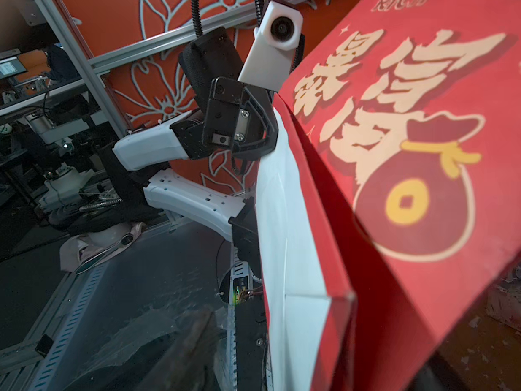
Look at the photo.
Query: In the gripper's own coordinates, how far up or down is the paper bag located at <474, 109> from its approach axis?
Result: up 6.6 cm
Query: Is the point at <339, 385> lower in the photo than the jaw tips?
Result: yes
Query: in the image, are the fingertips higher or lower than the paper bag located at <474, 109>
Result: lower
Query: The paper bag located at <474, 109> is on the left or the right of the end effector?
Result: right
